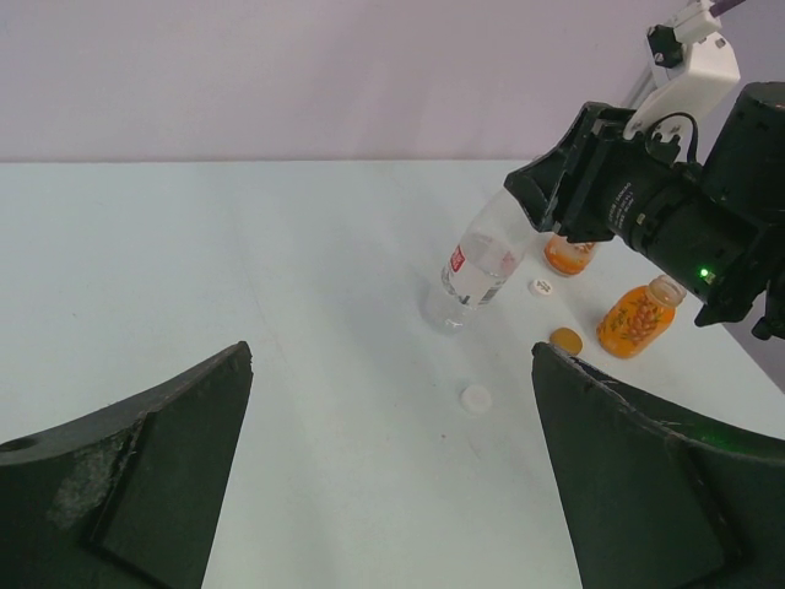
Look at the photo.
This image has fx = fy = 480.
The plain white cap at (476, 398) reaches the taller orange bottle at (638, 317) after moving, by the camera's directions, 20.6 centimetres right, 8.5 centimetres up and 5.7 centimetres forward.
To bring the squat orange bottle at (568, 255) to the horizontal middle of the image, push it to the left.
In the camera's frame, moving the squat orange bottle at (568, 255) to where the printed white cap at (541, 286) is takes 4.0 centimetres left, 4.3 centimetres down and 0.7 centimetres back.
